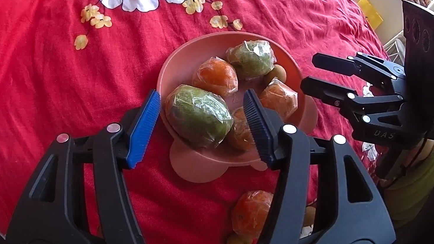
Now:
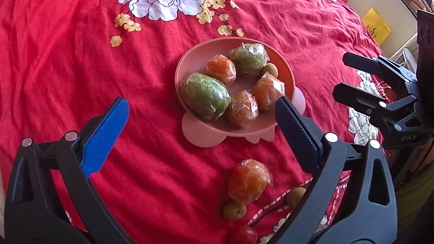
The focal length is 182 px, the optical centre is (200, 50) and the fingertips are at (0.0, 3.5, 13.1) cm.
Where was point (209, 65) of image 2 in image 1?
[202, 74]
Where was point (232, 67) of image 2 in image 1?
[233, 75]
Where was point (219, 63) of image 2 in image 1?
[215, 70]
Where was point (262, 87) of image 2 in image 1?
[272, 100]
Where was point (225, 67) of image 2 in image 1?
[225, 76]
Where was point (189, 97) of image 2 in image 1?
[178, 123]
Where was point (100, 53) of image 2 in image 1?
[62, 59]
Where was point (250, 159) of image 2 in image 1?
[258, 191]
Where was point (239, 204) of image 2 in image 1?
[245, 238]
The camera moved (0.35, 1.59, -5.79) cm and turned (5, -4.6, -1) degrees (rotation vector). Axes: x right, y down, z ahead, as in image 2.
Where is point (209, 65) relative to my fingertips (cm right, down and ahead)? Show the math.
Same point in image 1: (202, 74)
Lens distortion: small
Without the rotation = (202, 74) rotated by (-5, 4.6, 1) degrees = (216, 91)
Shift in y = 91 - 65 = 26 px
Pixels from centre = 91 - 50 = 41 px
Depth = (focal length * move down - pixels from centre * move ahead) / shift = (182 * 1.59 - 41 * (-5.79)) / 26 = (289.38 - (-237.39)) / 26 = 526.77 / 26 = 20.3 cm
Right of the camera = (x - centre x) * depth / focal length = (209 - 200) * 20.3 / 182 = 1.0 cm
Down from the camera = (y - centre y) * depth / focal length = (65 - 50) * 20.3 / 182 = 1.7 cm
Offset = (right, down, depth) - fingertips = (1.0, 1.7, 20.3) - (0.0, 3.5, 13.1) = (1.0, -1.8, 7.2) cm
Between the fingers? no
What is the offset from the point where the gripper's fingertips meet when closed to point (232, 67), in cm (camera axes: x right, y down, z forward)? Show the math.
Same point in image 1: (233, 75)
Lens distortion: small
Without the rotation = (233, 75) rotated by (-5, 4.6, 1) degrees = (248, 93)
Shift in y = 93 - 67 = 26 px
Pixels from centre = 93 - 50 = 43 px
Depth = (focal length * move down - pixels from centre * move ahead) / shift = (182 * 1.59 - 43 * (-5.79)) / 26 = (289.38 - (-248.97)) / 26 = 538.35 / 26 = 20.7 cm
Right of the camera = (x - centre x) * depth / focal length = (232 - 200) * 20.7 / 182 = 3.6 cm
Down from the camera = (y - centre y) * depth / focal length = (67 - 50) * 20.7 / 182 = 1.9 cm
Offset = (right, down, depth) - fingertips = (3.6, 1.9, 20.7) - (0.0, 3.5, 13.1) = (3.6, -1.6, 7.6) cm
Between the fingers? no
